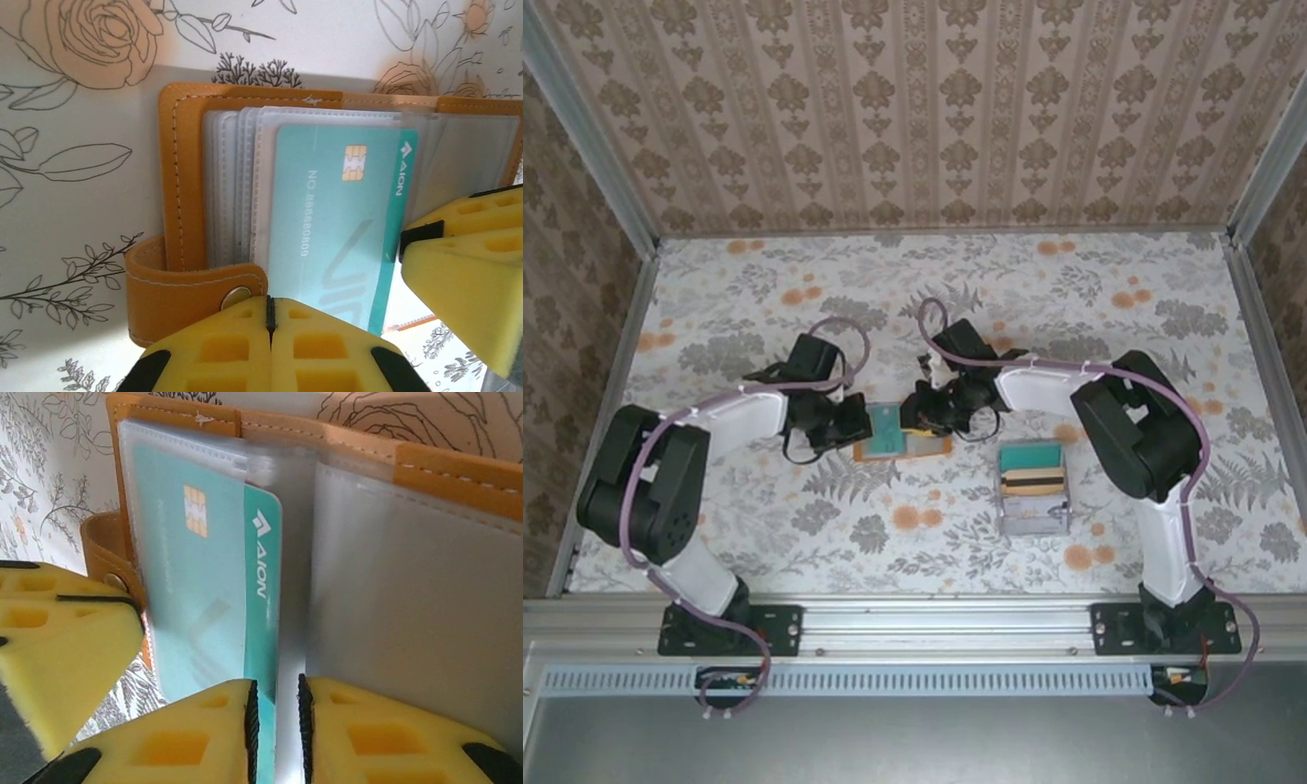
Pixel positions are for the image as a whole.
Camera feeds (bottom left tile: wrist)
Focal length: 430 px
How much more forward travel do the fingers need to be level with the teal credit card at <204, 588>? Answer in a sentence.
For the fingertips to be even with the teal credit card at <204, 588>, the arm must advance 0.02 meters.
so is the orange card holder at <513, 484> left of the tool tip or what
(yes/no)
no
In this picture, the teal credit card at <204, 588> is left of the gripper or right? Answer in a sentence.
From the hand's current position, the teal credit card at <204, 588> is to the left.
